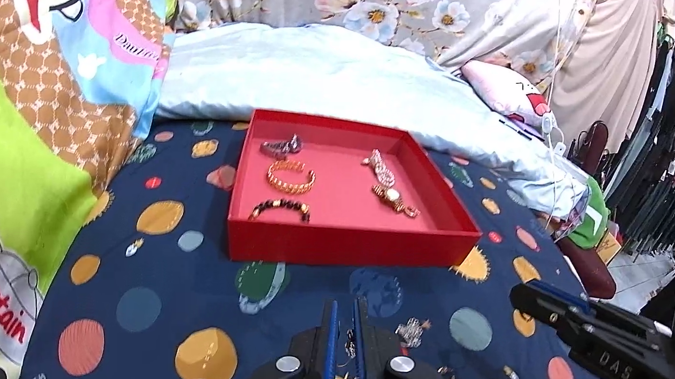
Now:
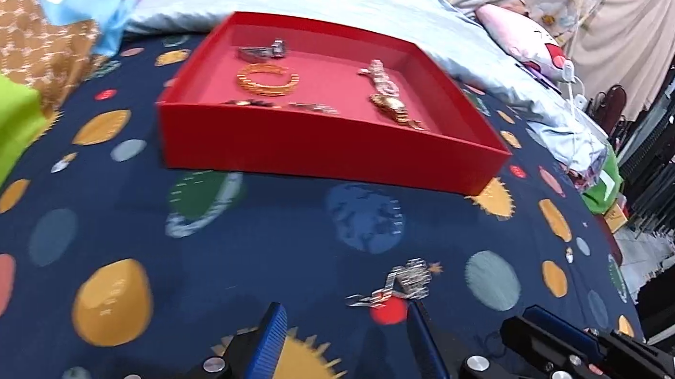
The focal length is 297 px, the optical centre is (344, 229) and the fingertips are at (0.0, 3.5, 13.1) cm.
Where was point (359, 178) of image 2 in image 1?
[370, 263]
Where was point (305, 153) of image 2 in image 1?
[331, 251]
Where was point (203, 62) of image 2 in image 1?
[245, 171]
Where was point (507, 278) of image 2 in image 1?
[481, 327]
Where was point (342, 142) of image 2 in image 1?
[357, 243]
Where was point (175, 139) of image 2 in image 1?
[237, 241]
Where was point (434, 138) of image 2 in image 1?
[421, 235]
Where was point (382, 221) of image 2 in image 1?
[387, 294]
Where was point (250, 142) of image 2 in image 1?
[293, 245]
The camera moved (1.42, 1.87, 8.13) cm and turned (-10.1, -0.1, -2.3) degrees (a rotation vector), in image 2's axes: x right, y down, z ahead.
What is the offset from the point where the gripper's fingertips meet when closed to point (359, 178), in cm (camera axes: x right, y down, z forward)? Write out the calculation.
Match in image 1: (370, 263)
Lens distortion: small
Corrected for the turn = (370, 263) rotated by (10.1, 0.1, 2.3) degrees = (370, 212)
Parallax in y = 212 - 178 = 34 px
Pixels from centre = 212 - 229 = -17 px
Depth = (focal length × move down - pixels from centre × move ahead) / parallax = (297 × 1.87 - (-17) × 8.13) / 34 = (555.39 - (-138.21)) / 34 = 693.6 / 34 = 20.4 cm
Right of the camera = (x - centre x) × depth / focal length = (359 - 344) × 20.4 / 297 = 1.0 cm
Down from the camera = (y - centre y) × depth / focal length = (178 - 229) × 20.4 / 297 = -3.5 cm
From the fingertips = (right, down, depth) - fingertips = (1.0, -3.5, 20.4) - (0.0, 3.5, 13.1) = (1.0, -7.0, 7.3) cm
Between the fingers? no
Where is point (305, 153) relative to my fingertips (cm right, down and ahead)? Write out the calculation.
Match in image 1: (331, 251)
Lens distortion: small
Corrected for the turn = (331, 251) rotated by (10.1, 0.1, 2.3) degrees = (332, 198)
Parallax in y = 198 - 153 = 45 px
Pixels from centre = 198 - 229 = -31 px
Depth = (focal length × move down - pixels from centre × move ahead) / parallax = (297 × 1.87 - (-31) × 8.13) / 45 = (555.39 - (-252.03)) / 45 = 807.42 / 45 = 17.9 cm
Right of the camera ≈ -2.5 cm
Down from the camera ≈ -4.8 cm
From the fingertips = (right, down, depth) - fingertips = (-2.5, -4.8, 17.9) - (0.0, 3.5, 13.1) = (-2.5, -8.3, 4.8) cm
Between the fingers? no
